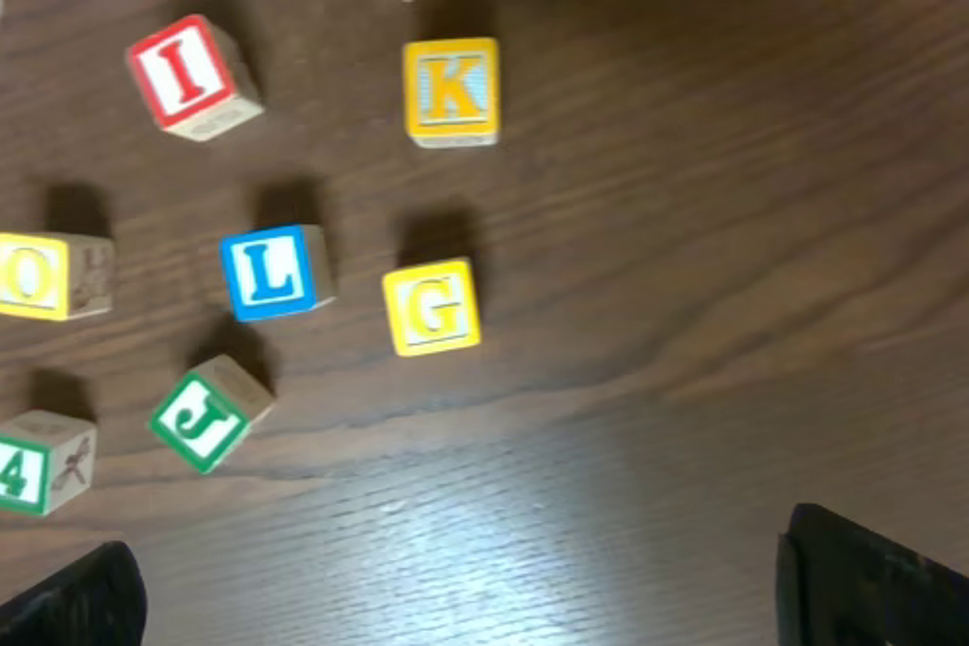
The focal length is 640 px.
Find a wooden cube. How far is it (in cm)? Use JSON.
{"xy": [190, 71], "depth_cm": 21.3}
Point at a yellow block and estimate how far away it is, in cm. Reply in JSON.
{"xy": [429, 291], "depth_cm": 22.0}
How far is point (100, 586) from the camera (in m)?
0.086
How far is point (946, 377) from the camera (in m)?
0.243
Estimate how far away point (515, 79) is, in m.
0.235
